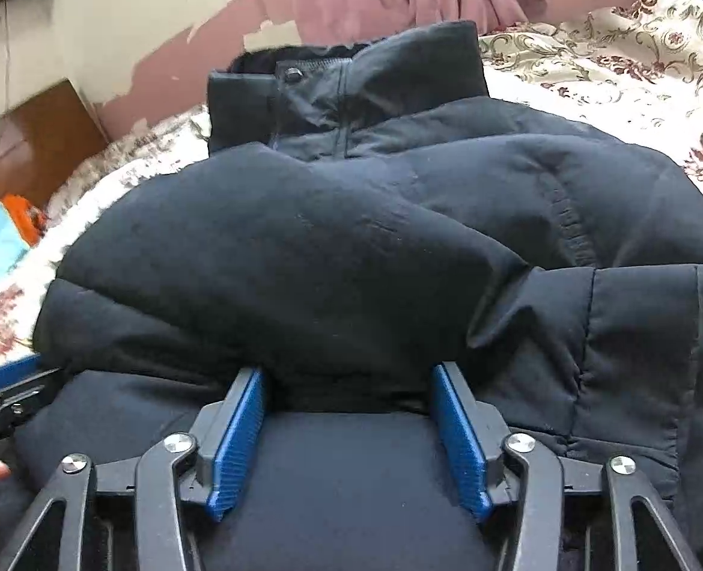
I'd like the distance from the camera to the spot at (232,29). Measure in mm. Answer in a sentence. The scene depth at the spot at (232,29) is 950 mm.
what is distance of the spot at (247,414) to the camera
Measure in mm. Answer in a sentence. From the viewpoint of this photo, the spot at (247,414) is 92 mm away.
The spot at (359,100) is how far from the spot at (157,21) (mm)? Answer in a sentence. The direct distance between the spot at (157,21) and the spot at (359,100) works out to 1314 mm.
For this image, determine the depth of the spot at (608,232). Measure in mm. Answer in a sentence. The picture puts the spot at (608,232) at a depth of 124 mm.
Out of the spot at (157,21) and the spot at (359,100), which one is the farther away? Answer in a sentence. Depth comparison of the spot at (157,21) and the spot at (359,100): the farther is the spot at (157,21).
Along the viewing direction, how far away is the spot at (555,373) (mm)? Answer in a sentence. Measured from the camera, the spot at (555,373) is 105 mm away.
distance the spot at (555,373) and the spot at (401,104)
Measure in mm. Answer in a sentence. The distance from the spot at (555,373) to the spot at (401,104) is 197 mm.
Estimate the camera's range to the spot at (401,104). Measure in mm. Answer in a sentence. The spot at (401,104) is at a depth of 226 mm.
